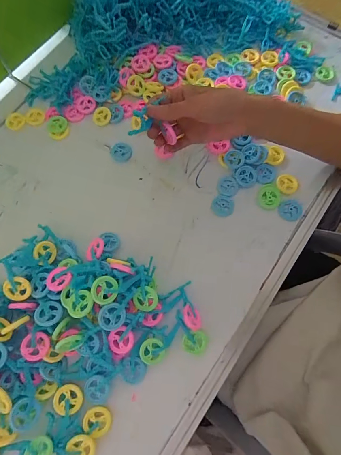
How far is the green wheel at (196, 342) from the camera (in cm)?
32.8
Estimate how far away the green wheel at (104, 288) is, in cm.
30.1
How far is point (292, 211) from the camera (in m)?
0.379
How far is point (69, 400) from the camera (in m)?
0.298
